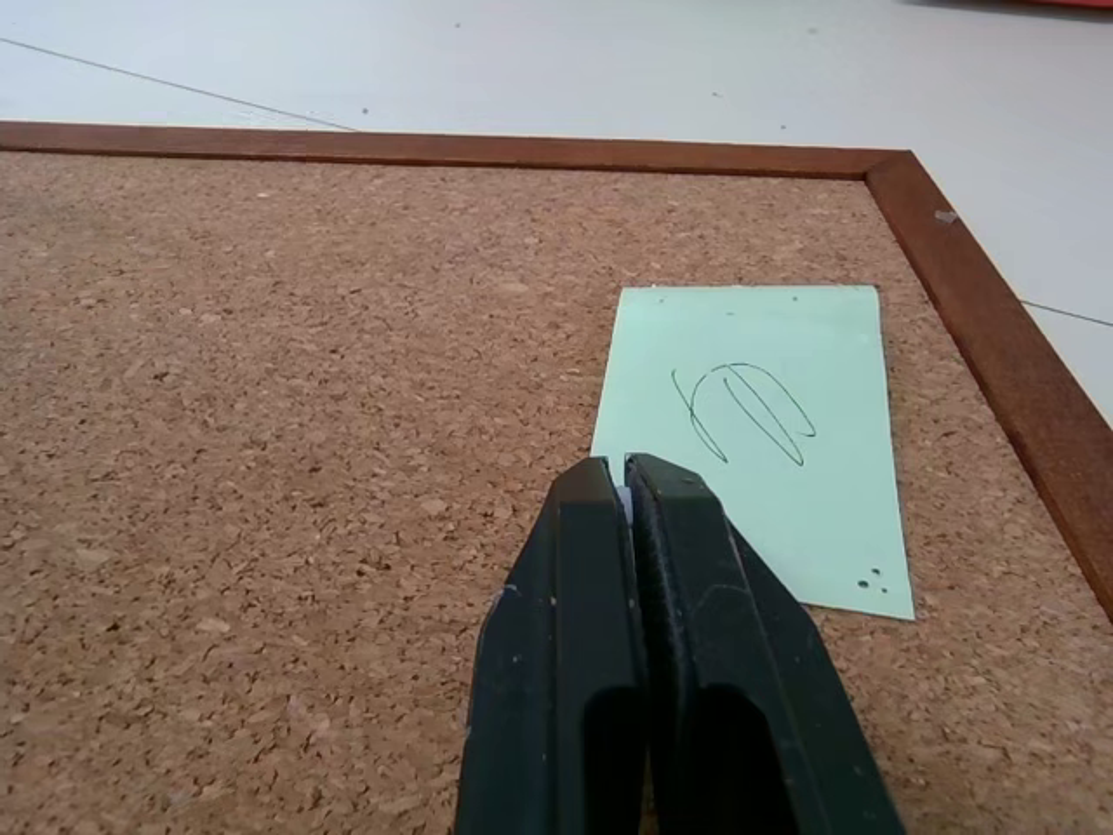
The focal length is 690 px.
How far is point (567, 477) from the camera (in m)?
0.092
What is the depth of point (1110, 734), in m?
0.087
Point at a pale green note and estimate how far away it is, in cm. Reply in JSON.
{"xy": [752, 387], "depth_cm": 12.5}
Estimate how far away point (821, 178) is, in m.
0.201
